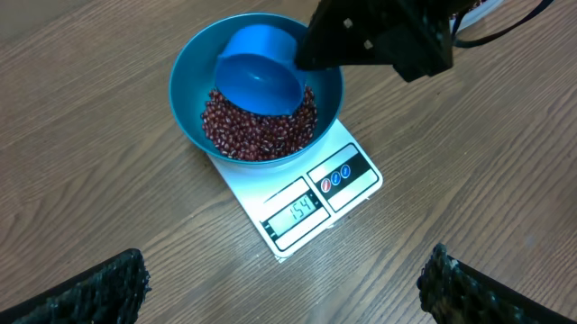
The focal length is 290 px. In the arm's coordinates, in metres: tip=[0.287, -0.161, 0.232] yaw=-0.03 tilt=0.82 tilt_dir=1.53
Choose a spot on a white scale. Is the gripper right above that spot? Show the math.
White scale: at (297, 194)
Going straight down, the gripper lands at: (283, 272)
Offset right in the picture ≈ 0.015 m
Offset up in the picture ≈ 0.081 m
Picture right, in the arm's axes = (cos(yaw), sin(yaw)) = (cos(-0.03), sin(-0.03)) = (1.000, -0.030)
Picture up, in the arm's axes = (-sin(yaw), cos(yaw)) = (0.030, 1.000)
Move = offset right × picture right + offset up × picture up = 0.015 × (1.000, -0.030) + 0.081 × (0.030, 1.000) = (0.017, 0.081) m
New position = tip + move = (0.287, -0.161) + (0.017, 0.081) = (0.304, -0.080) m
Length of the move = √(0.017² + 0.081²) = 0.083 m
Lined up (within 0.02 m)? 0.083 ≥ 0.02, so no
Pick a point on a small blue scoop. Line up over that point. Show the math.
Small blue scoop: at (259, 79)
Going straight down, the gripper lands at: (283, 272)
Offset right in the picture ≈ -0.027 m
Offset up in the picture ≈ 0.175 m
Picture right, in the arm's axes = (cos(yaw), sin(yaw)) = (cos(-0.03), sin(-0.03)) = (1.000, -0.030)
Picture up, in the arm's axes = (-sin(yaw), cos(yaw)) = (0.030, 1.000)
Move = offset right × picture right + offset up × picture up = -0.027 × (1.000, -0.030) + 0.175 × (0.030, 1.000) = (-0.022, 0.176) m
New position = tip + move = (0.287, -0.161) + (-0.022, 0.176) = (0.265, 0.015) m
Length of the move = √((-0.022)² + 0.176²) = 0.177 m
Lined up already (within 0.02 m)? 0.177 ≥ 0.02, so no
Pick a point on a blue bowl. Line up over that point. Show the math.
Blue bowl: at (191, 85)
Going straight down, the gripper lands at: (283, 272)
Offset right in the picture ≈ -0.101 m
Offset up in the picture ≈ 0.182 m
Picture right, in the arm's axes = (cos(yaw), sin(yaw)) = (cos(-0.03), sin(-0.03)) = (1.000, -0.030)
Picture up, in the arm's axes = (-sin(yaw), cos(yaw)) = (0.030, 1.000)
Move = offset right × picture right + offset up × picture up = -0.101 × (1.000, -0.030) + 0.182 × (0.030, 1.000) = (-0.096, 0.185) m
New position = tip + move = (0.287, -0.161) + (-0.096, 0.185) = (0.191, 0.024) m
Length of the move = √((-0.096)² + 0.185²) = 0.208 m
Lined up already (within 0.02 m)? 0.208 ≥ 0.02, so no
